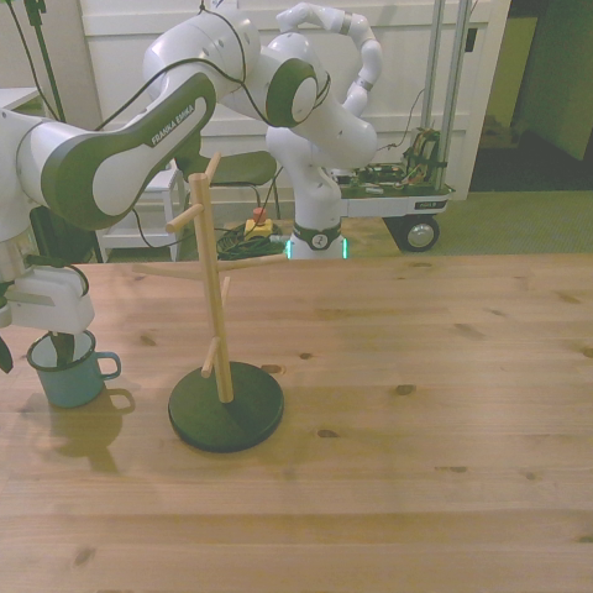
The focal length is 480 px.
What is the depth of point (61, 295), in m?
0.538
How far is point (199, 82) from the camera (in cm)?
57.5
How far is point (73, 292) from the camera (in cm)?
54.3
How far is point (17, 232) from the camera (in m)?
0.513
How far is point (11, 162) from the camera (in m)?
0.489
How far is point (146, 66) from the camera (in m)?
0.612
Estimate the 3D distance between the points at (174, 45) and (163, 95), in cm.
9.8
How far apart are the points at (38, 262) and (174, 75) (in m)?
0.271
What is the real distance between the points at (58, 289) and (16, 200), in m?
0.103
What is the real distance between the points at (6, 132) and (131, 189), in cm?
13.3
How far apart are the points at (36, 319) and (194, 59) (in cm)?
37.2
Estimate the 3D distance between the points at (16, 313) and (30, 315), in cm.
1.8
